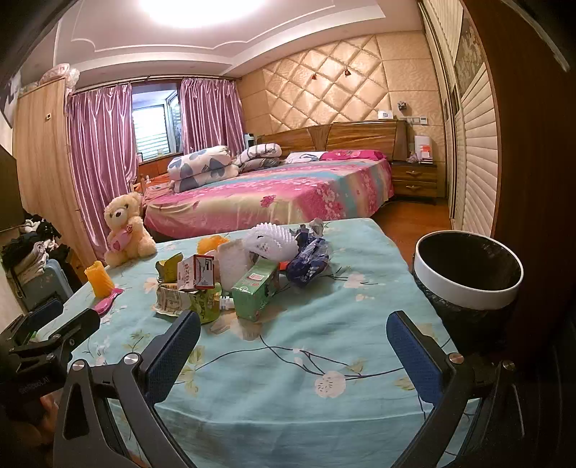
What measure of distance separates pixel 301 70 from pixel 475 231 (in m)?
2.893

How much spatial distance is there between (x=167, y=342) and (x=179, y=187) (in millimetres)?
1975

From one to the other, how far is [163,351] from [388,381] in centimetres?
17.7

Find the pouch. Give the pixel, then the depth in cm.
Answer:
[184, 299], 28.1 cm

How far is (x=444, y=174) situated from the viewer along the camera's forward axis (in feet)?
6.549

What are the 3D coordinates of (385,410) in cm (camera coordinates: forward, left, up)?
(13.4, -7.2, -12.9)

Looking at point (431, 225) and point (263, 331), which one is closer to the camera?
point (263, 331)

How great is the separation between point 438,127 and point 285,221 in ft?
7.296

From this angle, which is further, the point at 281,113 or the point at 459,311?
the point at 281,113

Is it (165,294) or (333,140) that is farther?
(333,140)

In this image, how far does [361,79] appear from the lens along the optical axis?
198.1cm

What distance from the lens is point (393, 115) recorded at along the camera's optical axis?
6.612 ft

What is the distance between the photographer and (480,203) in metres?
0.604

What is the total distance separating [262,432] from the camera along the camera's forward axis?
13.2cm

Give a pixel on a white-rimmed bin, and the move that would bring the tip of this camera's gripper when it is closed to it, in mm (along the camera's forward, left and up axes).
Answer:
(468, 281), offset (197, -326, -23)

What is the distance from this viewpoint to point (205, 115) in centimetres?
255.9

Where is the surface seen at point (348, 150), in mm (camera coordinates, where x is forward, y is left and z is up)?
(2151, -568, 1047)

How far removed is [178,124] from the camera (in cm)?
277.9

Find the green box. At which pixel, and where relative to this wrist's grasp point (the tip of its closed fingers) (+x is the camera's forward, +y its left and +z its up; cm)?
(256, 292), offset (12.7, 4.6, -1.3)

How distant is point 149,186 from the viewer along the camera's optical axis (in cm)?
214.3
